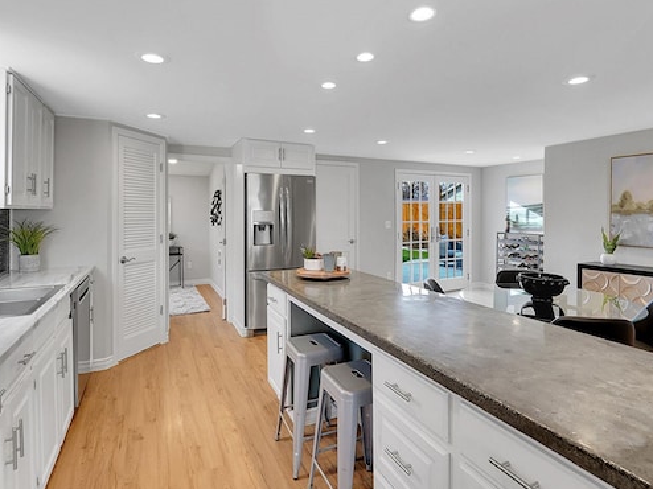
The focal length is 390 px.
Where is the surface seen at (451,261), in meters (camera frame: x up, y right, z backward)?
(-0.28, 2.26, -6.96)

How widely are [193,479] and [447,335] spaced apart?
1649mm

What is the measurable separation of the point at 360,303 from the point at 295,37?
4.37 feet

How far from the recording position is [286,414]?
8.90ft

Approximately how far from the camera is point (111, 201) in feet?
11.5

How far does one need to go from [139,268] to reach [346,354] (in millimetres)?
2429

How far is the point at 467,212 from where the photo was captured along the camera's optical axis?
701 centimetres

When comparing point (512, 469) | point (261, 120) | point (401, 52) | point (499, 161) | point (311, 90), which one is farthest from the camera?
point (499, 161)

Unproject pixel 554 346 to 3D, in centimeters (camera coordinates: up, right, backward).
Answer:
(-32, 71, -122)

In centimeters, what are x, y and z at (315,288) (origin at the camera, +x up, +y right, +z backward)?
(-25, -6, -225)

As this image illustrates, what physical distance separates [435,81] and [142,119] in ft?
8.39

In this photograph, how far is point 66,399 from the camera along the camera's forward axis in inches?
96.3

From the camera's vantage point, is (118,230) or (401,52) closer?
(401,52)

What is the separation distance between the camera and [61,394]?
7.52 ft

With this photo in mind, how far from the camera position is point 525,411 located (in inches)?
32.9

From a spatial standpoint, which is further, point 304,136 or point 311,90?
point 304,136

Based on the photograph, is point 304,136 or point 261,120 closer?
point 261,120

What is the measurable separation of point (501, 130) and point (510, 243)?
10.1 feet

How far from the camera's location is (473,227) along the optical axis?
7063mm

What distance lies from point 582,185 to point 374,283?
378 centimetres

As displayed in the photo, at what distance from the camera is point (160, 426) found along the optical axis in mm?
2644

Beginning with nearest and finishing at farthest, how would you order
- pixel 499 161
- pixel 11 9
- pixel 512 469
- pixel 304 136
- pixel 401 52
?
pixel 512 469 → pixel 11 9 → pixel 401 52 → pixel 304 136 → pixel 499 161

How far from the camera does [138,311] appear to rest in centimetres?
385
